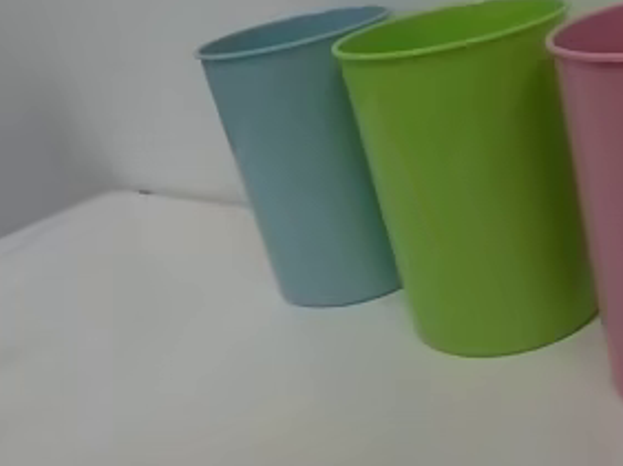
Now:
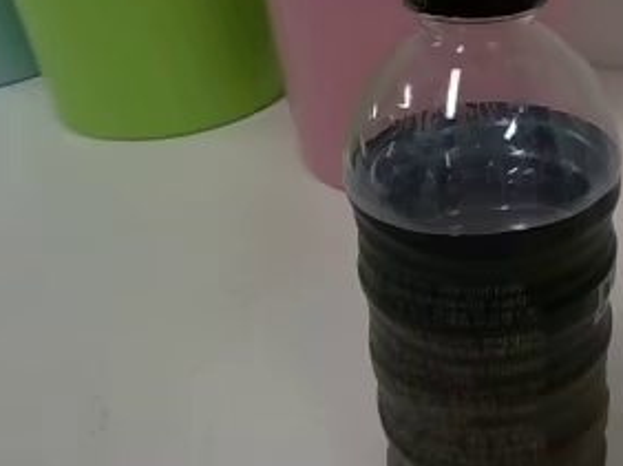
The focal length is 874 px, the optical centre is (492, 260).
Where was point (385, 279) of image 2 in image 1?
out of view
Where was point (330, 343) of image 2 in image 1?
out of view
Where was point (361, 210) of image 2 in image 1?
out of view
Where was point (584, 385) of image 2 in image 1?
out of view
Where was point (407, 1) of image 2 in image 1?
out of view
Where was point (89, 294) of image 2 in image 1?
out of view
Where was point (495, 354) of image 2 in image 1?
out of view
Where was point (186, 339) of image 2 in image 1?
out of view
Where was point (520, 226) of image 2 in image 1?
out of view
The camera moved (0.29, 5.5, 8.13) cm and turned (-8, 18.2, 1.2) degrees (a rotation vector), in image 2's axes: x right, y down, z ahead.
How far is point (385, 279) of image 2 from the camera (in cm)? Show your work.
In image 1: out of view, so can't triangulate
Depth by eye ≈ 21.3 cm
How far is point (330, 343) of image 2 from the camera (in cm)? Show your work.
In image 1: out of view, so can't triangulate
Depth by eye ≈ 34.5 cm
